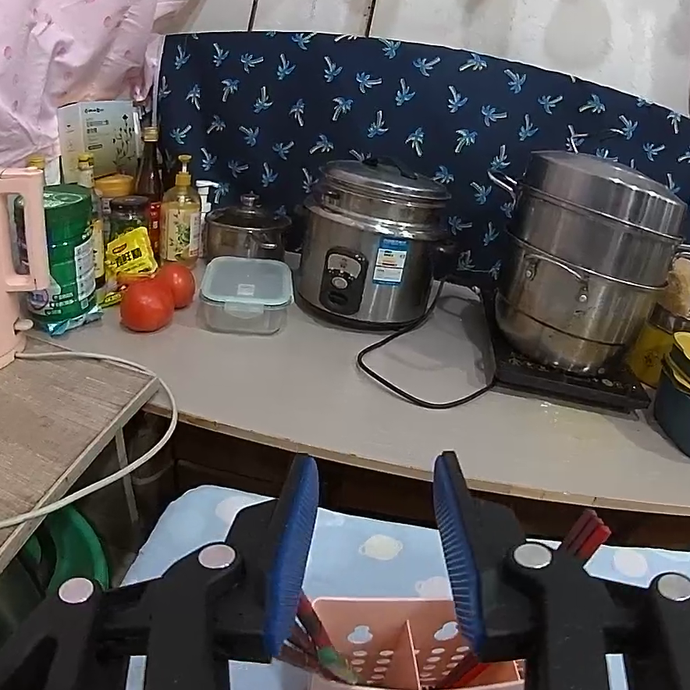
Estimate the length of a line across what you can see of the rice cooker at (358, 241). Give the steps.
Real span ≈ 23.9 cm
Opposite edges: (305, 235), (446, 251)
Span in the image = √((446 − 305)² + (251 − 235)²) = 142 px
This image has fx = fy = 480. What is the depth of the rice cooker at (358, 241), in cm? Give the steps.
Depth = focal length × real span / span in the image = 480 × 23.9 / 142 = 80.8 cm
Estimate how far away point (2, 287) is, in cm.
46.0
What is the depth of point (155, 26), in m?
0.823
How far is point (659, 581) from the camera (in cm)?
6.5
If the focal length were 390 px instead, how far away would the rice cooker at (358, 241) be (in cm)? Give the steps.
Depth = focal length × real span / span in the image = 390 × 23.9 / 142 = 65.6 cm
